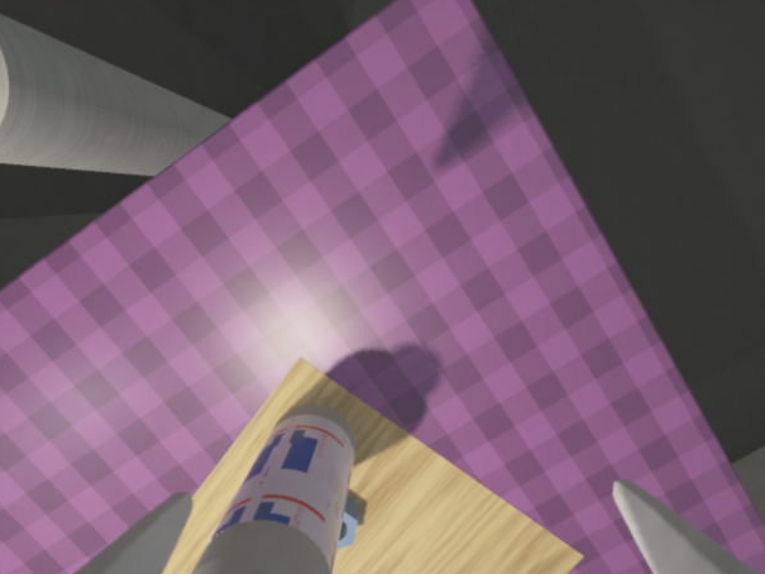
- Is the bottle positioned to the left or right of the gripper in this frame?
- left
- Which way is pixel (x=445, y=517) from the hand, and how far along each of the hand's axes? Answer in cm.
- right: 3.2 cm / down: 15.8 cm / forward: 18.6 cm
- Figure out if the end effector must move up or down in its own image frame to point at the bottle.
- down
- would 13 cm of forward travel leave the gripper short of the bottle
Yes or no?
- no
